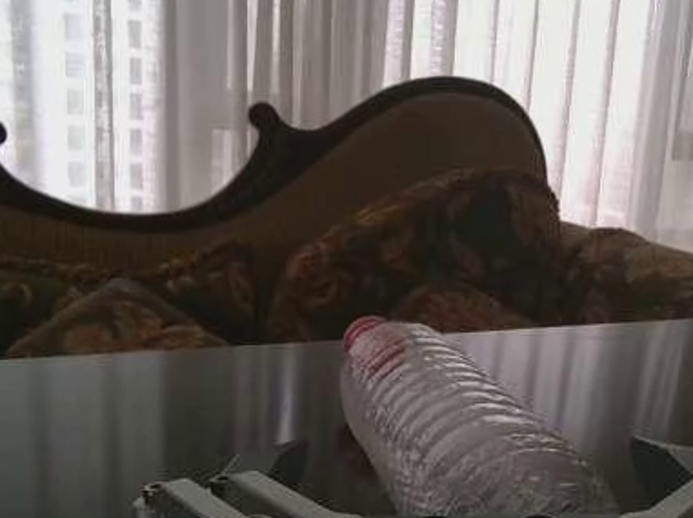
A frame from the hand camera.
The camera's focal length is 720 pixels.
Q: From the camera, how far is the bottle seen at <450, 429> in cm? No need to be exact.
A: Roughly 24cm.
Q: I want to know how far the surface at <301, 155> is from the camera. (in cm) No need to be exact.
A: Roughly 175cm.
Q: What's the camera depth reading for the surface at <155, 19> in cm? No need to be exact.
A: Roughly 213cm.
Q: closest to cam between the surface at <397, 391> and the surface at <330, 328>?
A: The surface at <397, 391>.
